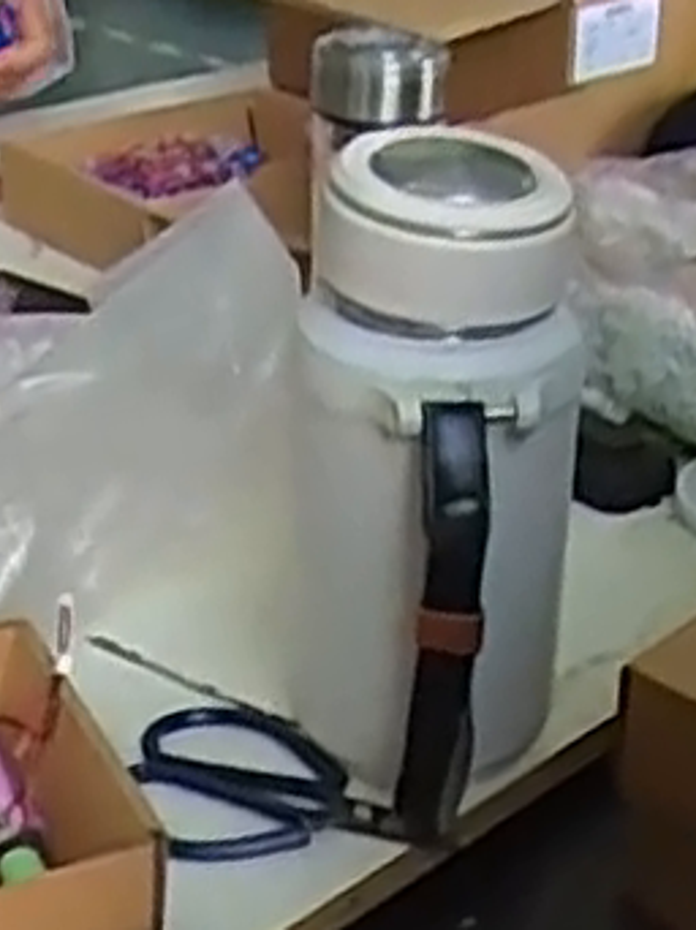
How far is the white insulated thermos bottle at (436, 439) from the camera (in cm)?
60.1
